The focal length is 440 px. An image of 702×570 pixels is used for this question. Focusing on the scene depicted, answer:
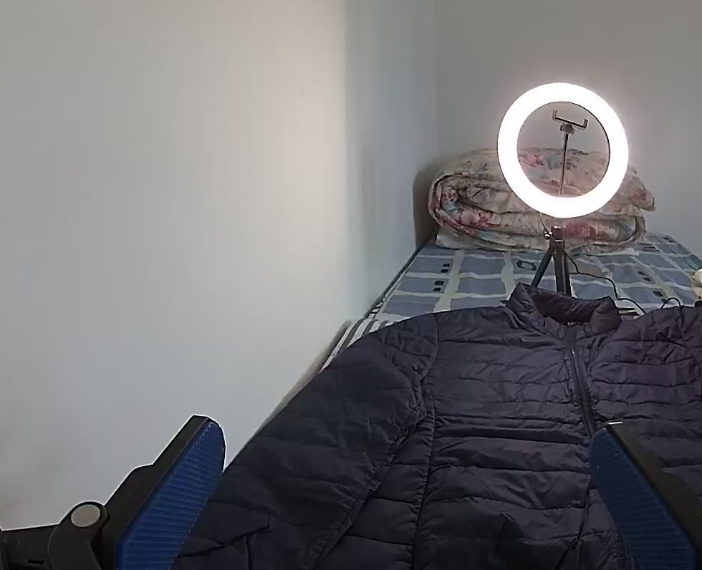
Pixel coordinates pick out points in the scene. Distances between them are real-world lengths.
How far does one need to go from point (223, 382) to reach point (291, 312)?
186mm

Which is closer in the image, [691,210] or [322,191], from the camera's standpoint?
[322,191]

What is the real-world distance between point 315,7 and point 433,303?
703mm

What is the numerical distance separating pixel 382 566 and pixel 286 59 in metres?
0.64

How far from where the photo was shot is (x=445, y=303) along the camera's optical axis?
1024 millimetres

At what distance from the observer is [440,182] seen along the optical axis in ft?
4.61

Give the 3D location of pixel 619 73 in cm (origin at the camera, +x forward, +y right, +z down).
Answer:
(140.2, 106.6, -88.6)

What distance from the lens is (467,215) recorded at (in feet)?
4.68

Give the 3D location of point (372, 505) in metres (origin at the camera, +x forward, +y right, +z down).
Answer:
(0.421, 0.018, 0.231)

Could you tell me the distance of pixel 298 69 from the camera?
0.61 m

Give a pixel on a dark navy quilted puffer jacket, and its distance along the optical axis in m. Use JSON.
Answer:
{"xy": [494, 475], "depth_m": 0.437}

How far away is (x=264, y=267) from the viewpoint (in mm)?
588

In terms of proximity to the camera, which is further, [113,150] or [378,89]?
[378,89]

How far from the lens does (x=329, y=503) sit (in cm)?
42.2

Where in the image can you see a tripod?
(562, 160)

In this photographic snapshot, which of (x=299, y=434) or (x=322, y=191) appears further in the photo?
(x=322, y=191)

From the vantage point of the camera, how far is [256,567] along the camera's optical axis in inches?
13.65

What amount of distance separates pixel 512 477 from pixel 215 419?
1.144ft

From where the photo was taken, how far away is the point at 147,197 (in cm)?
37.4
